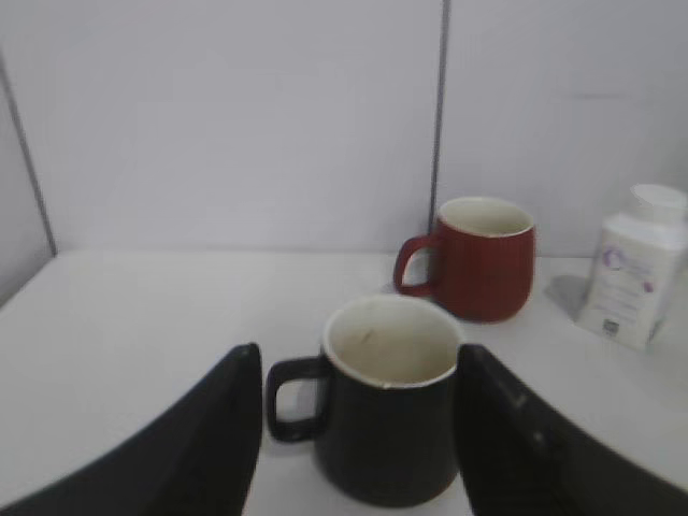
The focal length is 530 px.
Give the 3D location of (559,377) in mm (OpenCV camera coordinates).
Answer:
(156, 101, 388)

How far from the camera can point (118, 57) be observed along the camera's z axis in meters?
0.47

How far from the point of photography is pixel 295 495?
11.63 inches

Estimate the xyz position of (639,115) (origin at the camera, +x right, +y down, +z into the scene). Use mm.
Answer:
(272, -114, 493)

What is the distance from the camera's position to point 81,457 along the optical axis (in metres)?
0.32

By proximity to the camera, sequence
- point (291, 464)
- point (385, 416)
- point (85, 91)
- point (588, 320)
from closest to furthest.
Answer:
1. point (385, 416)
2. point (291, 464)
3. point (588, 320)
4. point (85, 91)

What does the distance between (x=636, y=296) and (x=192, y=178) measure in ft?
1.32

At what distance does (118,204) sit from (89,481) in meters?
0.51

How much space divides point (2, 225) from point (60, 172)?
0.07 meters

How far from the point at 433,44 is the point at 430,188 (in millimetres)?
135

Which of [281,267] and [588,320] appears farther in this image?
[281,267]

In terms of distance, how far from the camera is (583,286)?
50.5cm

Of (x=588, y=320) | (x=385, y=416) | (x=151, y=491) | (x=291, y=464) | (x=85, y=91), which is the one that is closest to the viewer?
(x=151, y=491)

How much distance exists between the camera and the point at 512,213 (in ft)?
1.52

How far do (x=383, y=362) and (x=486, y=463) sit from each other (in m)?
0.25

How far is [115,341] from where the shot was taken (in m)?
0.42

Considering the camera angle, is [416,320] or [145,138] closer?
[416,320]

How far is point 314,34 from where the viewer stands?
1.526 ft

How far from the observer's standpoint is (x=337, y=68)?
1.566ft

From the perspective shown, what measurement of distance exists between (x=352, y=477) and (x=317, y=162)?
308mm

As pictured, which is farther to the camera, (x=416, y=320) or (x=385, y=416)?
(x=416, y=320)

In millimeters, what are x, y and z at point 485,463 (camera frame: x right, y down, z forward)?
(26, 41, 97)

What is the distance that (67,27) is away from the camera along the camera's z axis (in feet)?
1.52
